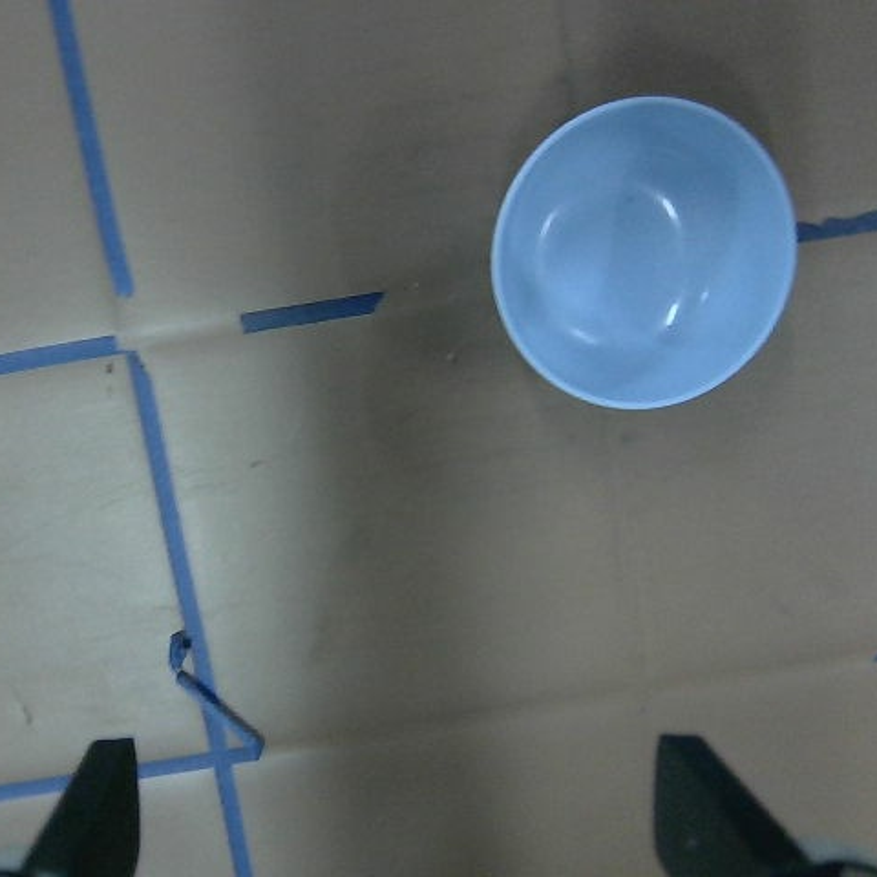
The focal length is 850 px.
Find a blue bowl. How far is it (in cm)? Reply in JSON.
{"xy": [645, 238], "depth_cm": 42.3}
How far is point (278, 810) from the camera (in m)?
0.488
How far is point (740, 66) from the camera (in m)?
0.416
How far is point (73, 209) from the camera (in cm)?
42.0
